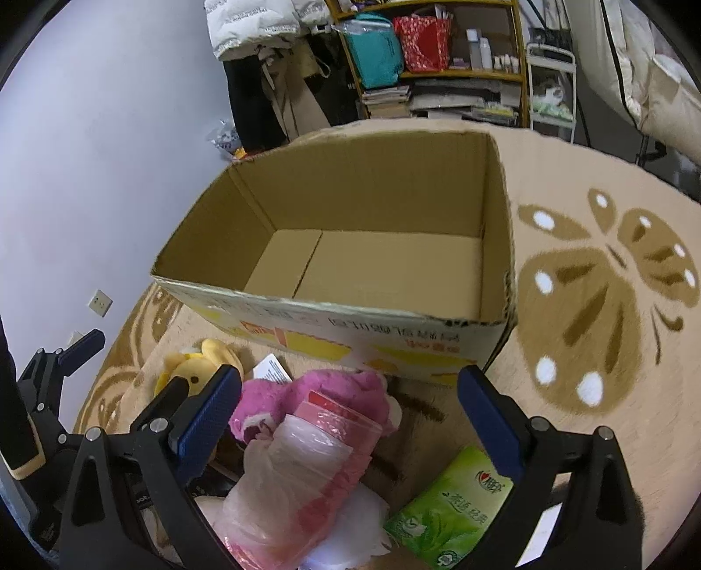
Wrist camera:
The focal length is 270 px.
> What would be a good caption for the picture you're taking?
A robot gripper hovers over soft toys and packets beside an empty box.
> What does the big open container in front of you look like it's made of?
It looks like it's made of brown cardboard, with printing on the outside.
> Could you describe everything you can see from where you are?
An empty, open box sits on a tan surface decorated with brown butterfly shapes, with soft toys, a pink item in clear plastic and a green packet in front of it. Parts of my dark gripper show at the lower edges. Behind the box are hanging clothes and shelves holding bags, bottles and papers.
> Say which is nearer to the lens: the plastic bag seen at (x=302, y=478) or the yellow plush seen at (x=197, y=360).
the plastic bag
